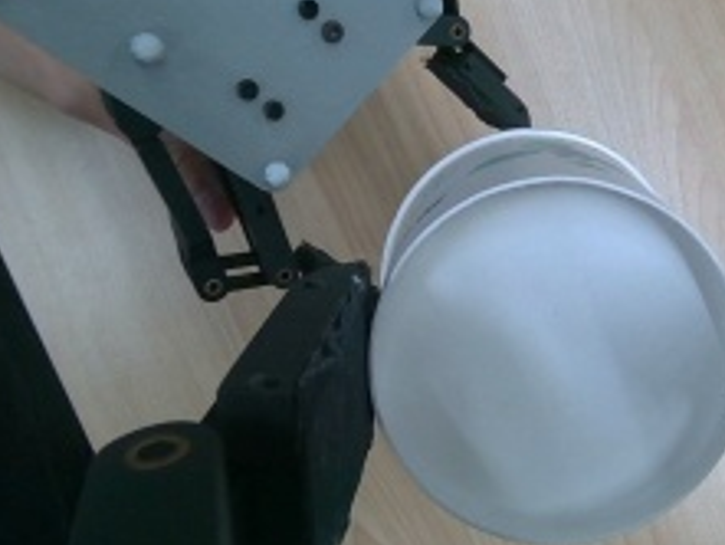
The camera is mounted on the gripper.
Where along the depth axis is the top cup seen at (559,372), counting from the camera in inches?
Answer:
approximately 3.6 inches
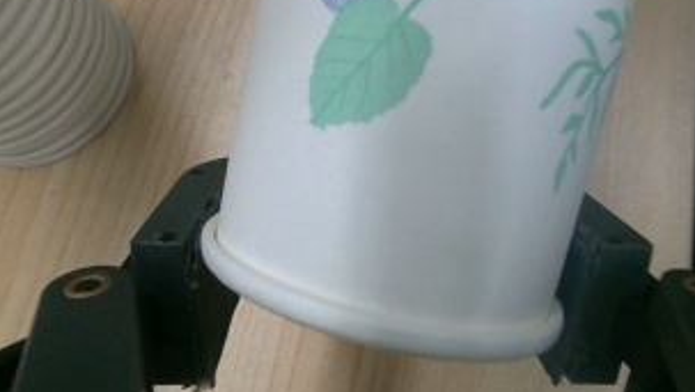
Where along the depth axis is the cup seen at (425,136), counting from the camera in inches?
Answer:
approximately 2.5 inches
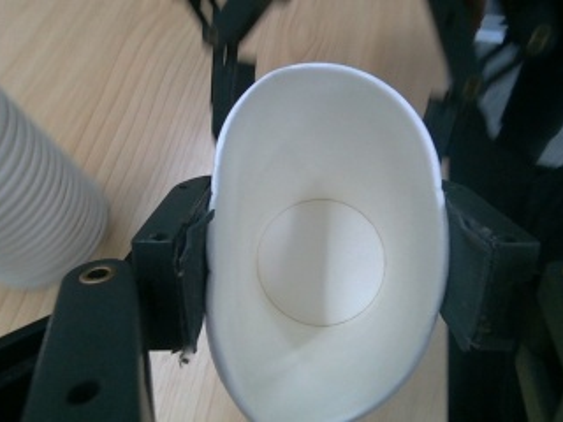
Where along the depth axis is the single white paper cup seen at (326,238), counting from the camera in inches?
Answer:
approximately 5.5 inches
